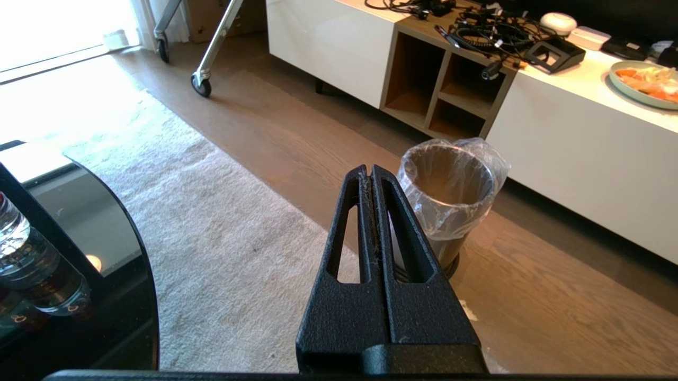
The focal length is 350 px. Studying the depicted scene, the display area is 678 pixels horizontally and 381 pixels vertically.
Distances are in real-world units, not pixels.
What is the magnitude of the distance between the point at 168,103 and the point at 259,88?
37.5 cm

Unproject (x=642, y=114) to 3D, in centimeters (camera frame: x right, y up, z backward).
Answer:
(67.8, 18.2, -75.9)

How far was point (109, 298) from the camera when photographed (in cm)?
37.7

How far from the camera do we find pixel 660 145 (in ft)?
2.46

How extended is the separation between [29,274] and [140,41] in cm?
164.5

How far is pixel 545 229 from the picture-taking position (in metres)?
1.06

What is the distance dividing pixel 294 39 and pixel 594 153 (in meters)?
1.10

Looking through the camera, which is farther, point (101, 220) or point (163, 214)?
point (163, 214)

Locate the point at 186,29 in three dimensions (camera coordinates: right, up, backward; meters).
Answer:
(-0.762, 0.834, -1.720)

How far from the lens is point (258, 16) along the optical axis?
184.4 centimetres

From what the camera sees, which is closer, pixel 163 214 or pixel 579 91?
pixel 579 91

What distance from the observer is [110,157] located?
1149 millimetres

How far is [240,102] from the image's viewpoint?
1.42 metres

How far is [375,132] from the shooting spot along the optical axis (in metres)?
1.34

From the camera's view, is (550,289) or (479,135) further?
(479,135)

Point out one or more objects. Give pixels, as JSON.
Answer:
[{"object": "trash bin", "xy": [450, 201]}]

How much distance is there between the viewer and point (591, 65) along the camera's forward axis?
35.75 inches

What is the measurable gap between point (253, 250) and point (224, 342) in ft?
0.82
